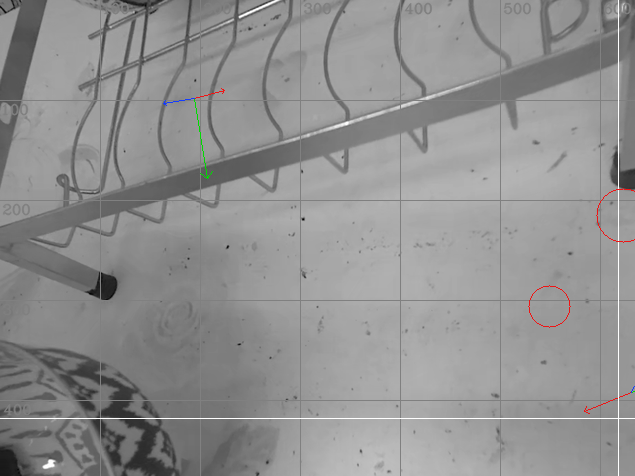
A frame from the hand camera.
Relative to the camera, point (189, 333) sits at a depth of 27.6 cm.
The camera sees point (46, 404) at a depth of 21.1 cm.
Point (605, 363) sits 16.3 cm from the camera.
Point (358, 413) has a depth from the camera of 20.6 cm.
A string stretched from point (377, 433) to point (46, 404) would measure 14.6 cm.
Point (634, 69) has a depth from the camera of 13.8 cm.
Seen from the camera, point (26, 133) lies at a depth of 45.6 cm.
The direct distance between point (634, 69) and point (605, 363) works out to 9.7 cm.
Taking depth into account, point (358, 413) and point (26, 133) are 39.9 cm apart.
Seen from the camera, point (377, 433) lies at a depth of 19.8 cm.
